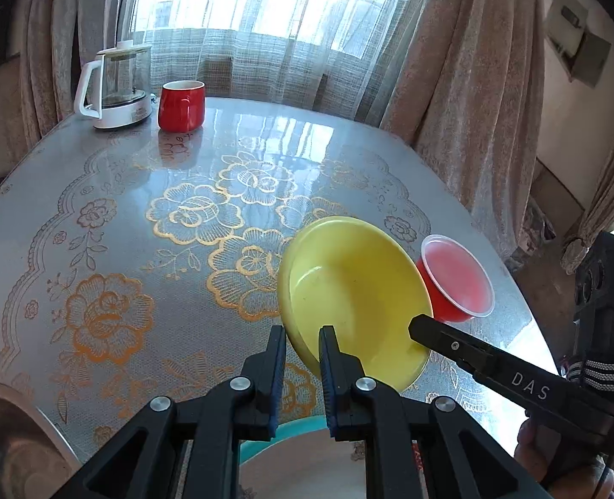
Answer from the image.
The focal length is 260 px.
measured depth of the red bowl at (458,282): 30.1 centimetres
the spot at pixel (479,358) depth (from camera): 10.6 centimetres
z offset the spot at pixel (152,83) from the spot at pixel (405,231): 27.6 centimetres
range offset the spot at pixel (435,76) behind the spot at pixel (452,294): 38.6 centimetres
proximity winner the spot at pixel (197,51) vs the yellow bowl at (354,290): the yellow bowl at (354,290)
